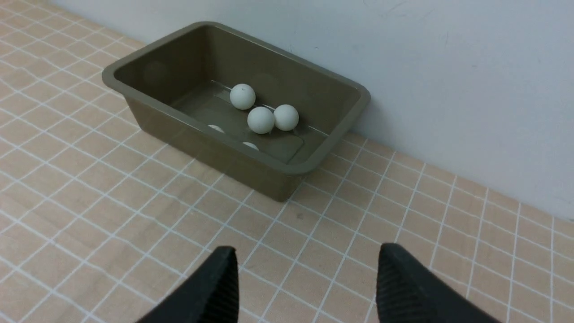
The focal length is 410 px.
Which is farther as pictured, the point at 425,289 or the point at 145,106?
the point at 145,106

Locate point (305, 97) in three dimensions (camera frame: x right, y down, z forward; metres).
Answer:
(0.015, -0.112, 0.632)

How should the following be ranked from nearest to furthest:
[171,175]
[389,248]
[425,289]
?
[425,289] < [389,248] < [171,175]

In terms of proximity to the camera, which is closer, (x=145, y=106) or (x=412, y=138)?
(x=145, y=106)

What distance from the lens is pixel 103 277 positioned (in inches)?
16.77

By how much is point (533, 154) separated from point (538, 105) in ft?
0.251

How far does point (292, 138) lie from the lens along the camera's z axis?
2.049 feet

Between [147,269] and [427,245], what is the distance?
33.8 centimetres

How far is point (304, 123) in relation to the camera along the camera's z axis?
2.154ft

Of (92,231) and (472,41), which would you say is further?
(472,41)

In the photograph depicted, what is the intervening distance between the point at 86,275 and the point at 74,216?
8.6 centimetres

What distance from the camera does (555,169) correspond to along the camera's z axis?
55.8 centimetres

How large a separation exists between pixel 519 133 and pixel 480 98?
71mm

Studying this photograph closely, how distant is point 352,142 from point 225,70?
24.0cm

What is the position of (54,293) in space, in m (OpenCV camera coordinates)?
(-0.240, 0.124, 0.406)

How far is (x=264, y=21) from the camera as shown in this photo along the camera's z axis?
61.8cm

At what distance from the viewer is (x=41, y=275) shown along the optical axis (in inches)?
16.44

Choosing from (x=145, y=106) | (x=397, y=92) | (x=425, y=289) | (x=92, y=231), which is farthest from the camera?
(x=397, y=92)

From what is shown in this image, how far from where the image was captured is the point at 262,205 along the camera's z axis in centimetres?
52.9

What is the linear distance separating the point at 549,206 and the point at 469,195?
0.115 metres

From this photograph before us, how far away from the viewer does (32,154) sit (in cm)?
53.3

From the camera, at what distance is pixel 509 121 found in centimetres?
54.7

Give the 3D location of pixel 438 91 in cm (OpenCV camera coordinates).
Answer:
(19.8, -10.7, 56.5)
